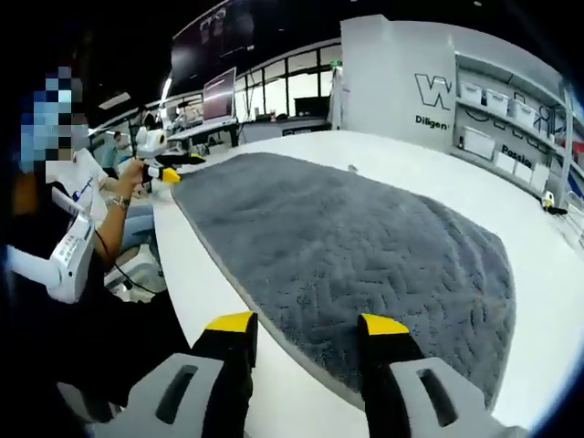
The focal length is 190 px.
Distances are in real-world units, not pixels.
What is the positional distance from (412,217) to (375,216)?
0.062 m

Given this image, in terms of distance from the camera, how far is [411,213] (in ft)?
0.866

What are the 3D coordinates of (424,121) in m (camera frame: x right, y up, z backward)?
(1.622, 1.398, -1.888)

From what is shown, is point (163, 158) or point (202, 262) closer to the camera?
point (202, 262)

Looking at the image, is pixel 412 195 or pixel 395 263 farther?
pixel 412 195

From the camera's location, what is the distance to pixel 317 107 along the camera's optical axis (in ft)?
10.286

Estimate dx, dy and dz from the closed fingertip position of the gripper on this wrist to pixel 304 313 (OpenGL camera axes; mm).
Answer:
(-10, -15, -18)

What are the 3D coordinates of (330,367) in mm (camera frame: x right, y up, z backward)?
(20, -98, -108)

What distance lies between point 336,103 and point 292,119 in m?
0.673

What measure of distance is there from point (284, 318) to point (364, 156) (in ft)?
1.852

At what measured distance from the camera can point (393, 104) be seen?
203.4 centimetres

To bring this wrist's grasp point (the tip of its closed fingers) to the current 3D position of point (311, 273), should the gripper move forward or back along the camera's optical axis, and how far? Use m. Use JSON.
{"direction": "forward", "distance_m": 0.054}

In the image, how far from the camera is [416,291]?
0.148 m

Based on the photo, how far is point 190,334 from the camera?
0.126m

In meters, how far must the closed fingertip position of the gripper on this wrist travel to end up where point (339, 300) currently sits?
0.033

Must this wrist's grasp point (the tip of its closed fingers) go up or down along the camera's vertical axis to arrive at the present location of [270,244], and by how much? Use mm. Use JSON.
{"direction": "up", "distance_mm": 36}

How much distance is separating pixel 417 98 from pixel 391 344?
286.8cm

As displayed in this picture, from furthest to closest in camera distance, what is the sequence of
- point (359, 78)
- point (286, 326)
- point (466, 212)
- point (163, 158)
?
point (359, 78), point (163, 158), point (466, 212), point (286, 326)

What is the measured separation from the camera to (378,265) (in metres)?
0.182

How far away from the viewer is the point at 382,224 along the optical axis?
24.2cm

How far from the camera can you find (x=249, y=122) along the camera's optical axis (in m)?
2.528

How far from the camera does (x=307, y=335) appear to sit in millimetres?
130

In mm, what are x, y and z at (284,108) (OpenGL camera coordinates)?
(-438, 2908, -4041)

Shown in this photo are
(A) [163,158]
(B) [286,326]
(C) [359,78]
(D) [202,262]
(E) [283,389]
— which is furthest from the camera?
(C) [359,78]

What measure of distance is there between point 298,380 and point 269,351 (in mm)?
31

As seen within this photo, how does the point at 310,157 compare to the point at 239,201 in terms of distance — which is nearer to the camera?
the point at 239,201

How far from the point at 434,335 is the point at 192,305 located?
21.4 centimetres
